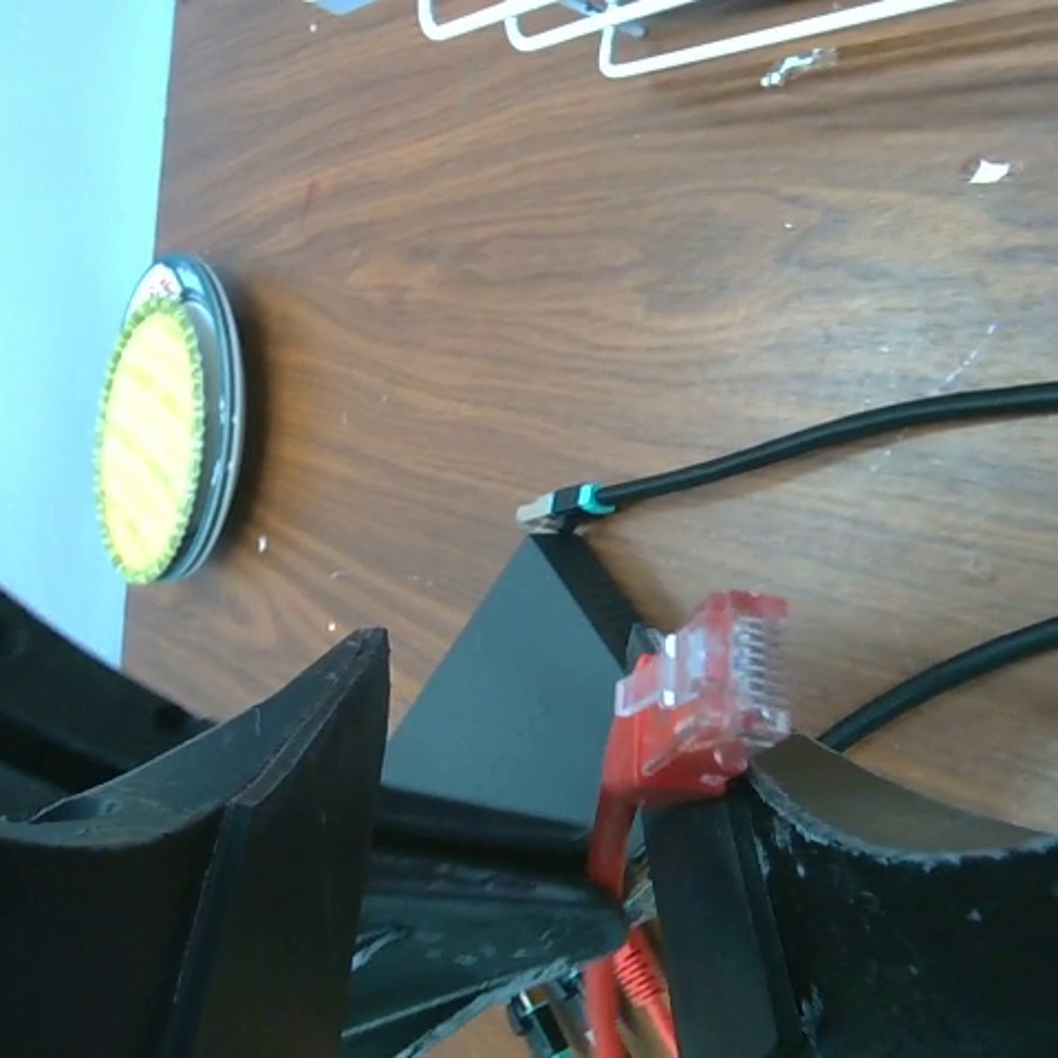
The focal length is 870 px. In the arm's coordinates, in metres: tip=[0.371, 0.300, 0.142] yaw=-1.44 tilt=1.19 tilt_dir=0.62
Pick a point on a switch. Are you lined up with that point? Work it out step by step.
Switch: at (503, 695)
Spot straight below the gripper: (860, 635)
Offset right in the image ≈ -0.116 m
Offset up in the image ≈ -0.022 m
Image right, in the arm's axes = (cos(yaw), sin(yaw)) = (cos(-1.44), sin(-1.44)) = (0.130, -0.991)
Image up, in the arm's axes = (-sin(yaw), cos(yaw)) = (0.991, 0.130)
Move = offset right * image right + offset up * image up = -0.116 * (0.130, -0.991) + (-0.022) * (0.991, 0.130) = (-0.037, 0.112) m
Target = tip + move = (0.371, 0.300) + (-0.037, 0.112) = (0.334, 0.412) m
Length of the move = sqrt((-0.037)^2 + 0.112^2) = 0.118 m
Lined up (within 0.02 m)? 0.118 >= 0.02, so no
